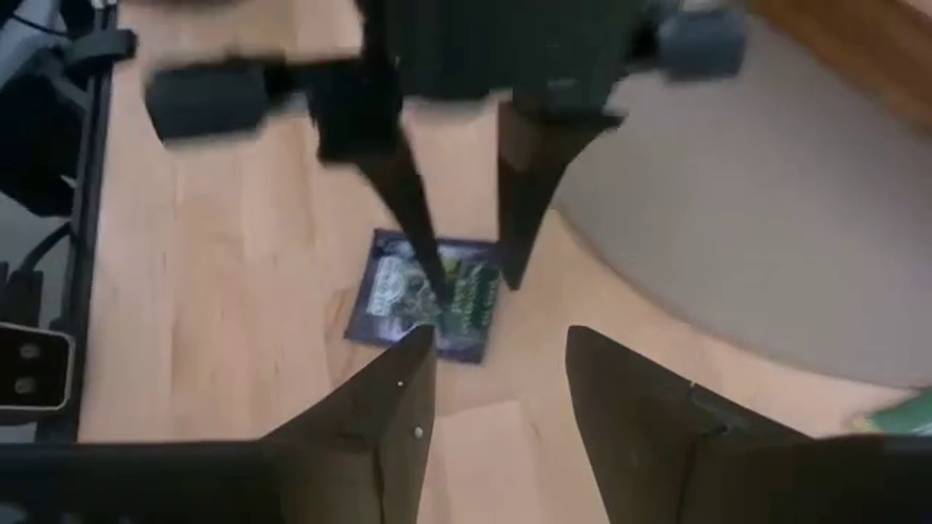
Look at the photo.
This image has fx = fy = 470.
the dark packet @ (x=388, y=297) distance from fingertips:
156 mm
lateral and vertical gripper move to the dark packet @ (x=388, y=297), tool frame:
left: 52 mm, down: 51 mm
